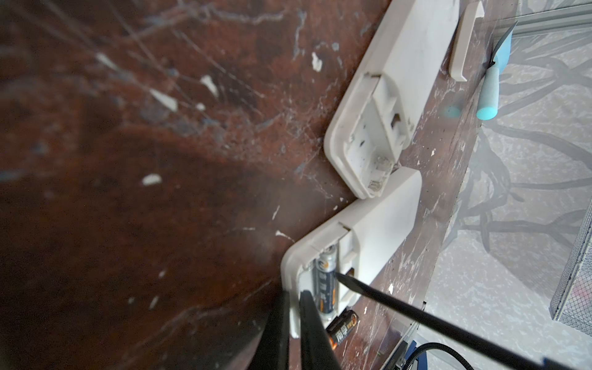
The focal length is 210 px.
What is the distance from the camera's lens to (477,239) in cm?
54.4

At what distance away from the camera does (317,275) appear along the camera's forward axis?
0.10 metres

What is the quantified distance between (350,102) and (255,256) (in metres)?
0.07

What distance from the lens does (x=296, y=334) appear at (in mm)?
99

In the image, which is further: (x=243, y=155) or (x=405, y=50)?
(x=405, y=50)

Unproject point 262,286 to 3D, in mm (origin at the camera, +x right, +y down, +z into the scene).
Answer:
(-13, 39, 85)

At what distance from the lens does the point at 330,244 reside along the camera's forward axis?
0.303 feet

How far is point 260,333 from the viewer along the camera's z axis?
0.09 meters

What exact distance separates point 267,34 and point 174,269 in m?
0.07

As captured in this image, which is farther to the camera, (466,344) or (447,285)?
(447,285)

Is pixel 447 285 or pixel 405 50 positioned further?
pixel 447 285

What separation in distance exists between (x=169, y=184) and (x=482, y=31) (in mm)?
394

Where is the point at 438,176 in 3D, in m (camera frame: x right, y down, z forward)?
(0.202, -0.010, 0.292)

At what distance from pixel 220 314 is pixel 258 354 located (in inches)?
0.79

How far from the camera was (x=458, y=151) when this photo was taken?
14.13 inches

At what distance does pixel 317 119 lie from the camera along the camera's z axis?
0.277 ft

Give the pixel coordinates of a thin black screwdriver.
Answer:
(416, 312)

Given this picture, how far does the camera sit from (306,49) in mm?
72
